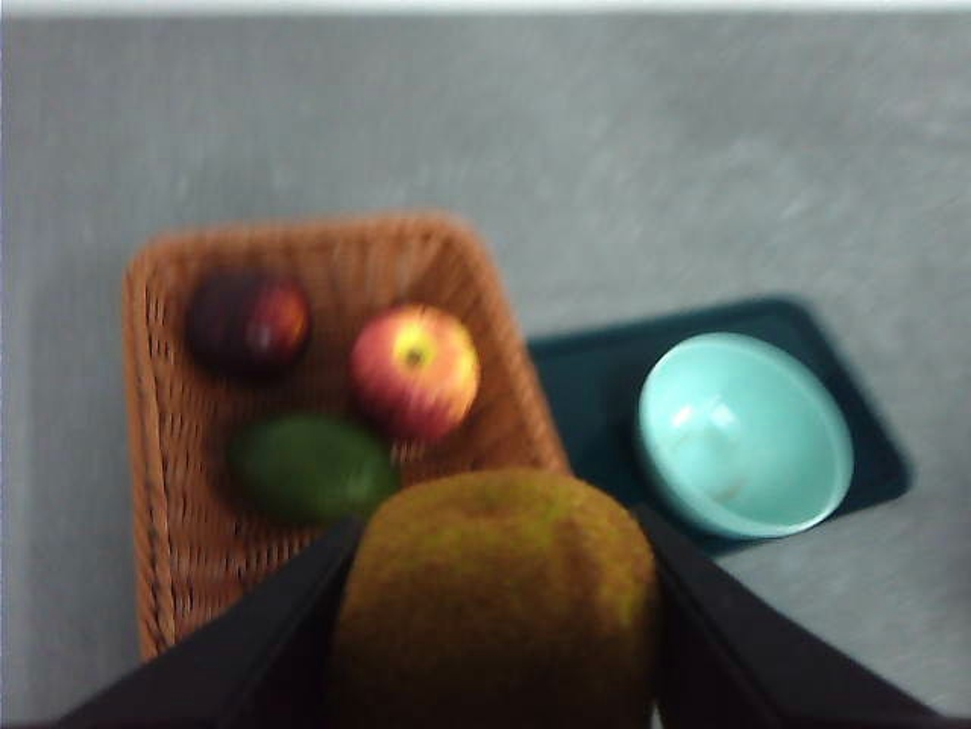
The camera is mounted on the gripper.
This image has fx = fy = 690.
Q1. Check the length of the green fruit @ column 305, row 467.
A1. 3.0 in

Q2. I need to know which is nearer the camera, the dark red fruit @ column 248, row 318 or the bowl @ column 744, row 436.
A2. The dark red fruit

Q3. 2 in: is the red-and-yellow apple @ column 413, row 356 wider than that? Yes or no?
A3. Yes

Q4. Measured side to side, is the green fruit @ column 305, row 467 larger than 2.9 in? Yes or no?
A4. No

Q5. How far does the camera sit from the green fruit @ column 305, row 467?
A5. 12.7 in

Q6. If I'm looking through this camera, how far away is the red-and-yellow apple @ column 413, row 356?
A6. 13.6 in

